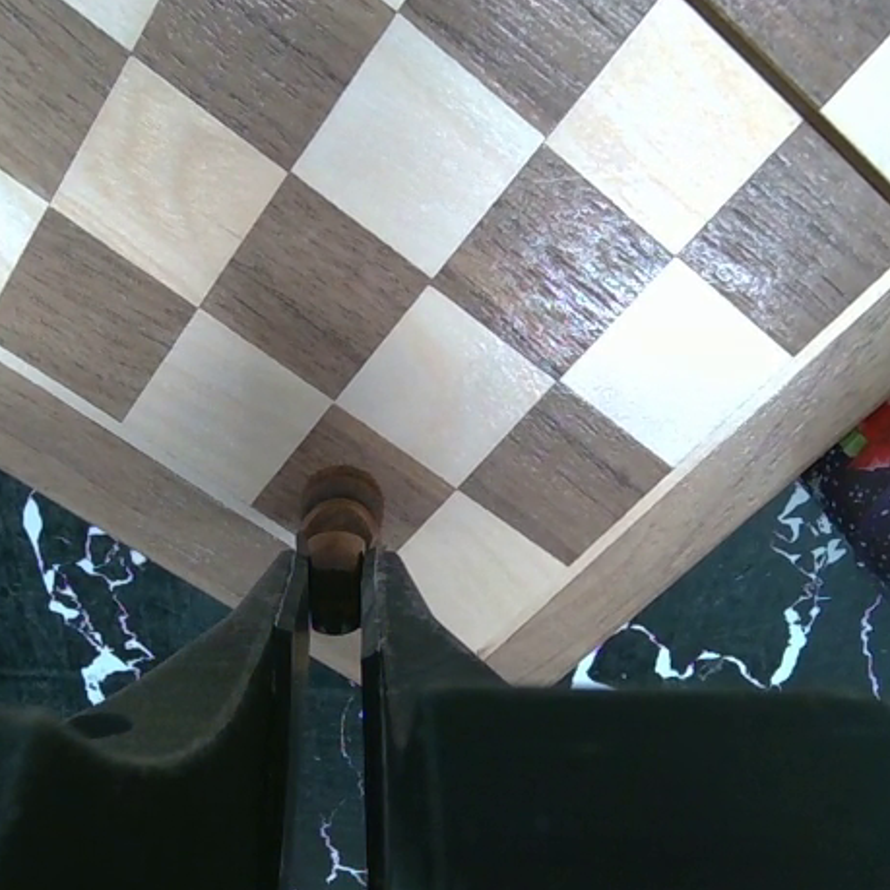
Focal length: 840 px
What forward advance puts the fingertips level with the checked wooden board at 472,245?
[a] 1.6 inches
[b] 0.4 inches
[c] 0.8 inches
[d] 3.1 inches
a
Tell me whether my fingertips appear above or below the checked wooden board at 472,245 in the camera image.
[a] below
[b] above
a
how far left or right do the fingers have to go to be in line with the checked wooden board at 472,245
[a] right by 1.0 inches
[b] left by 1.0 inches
a
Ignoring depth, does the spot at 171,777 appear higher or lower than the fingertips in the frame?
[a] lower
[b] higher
a
